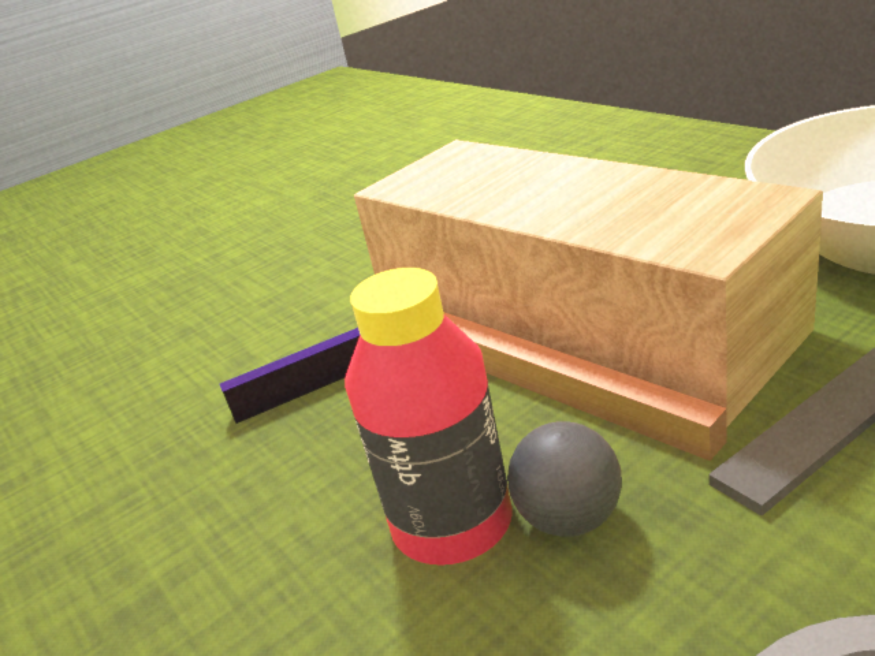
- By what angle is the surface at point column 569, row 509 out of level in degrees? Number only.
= 78
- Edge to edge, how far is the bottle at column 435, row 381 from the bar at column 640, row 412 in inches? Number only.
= 2.3
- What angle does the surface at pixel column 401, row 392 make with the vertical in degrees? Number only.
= 30
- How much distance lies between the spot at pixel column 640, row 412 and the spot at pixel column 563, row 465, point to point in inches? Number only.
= 2.8
